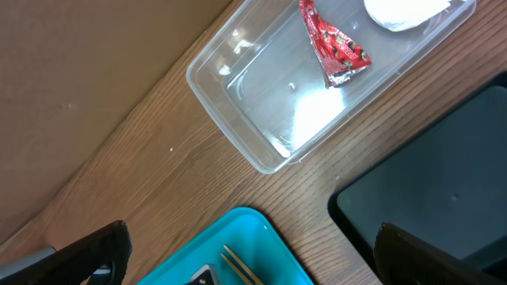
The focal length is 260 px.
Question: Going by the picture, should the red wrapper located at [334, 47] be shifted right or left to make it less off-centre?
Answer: Left.

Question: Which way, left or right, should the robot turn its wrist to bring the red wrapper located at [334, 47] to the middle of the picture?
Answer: Right.

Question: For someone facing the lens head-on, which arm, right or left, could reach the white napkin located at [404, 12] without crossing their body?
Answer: Left.

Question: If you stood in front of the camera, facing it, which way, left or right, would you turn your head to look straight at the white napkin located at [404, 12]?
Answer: Left.

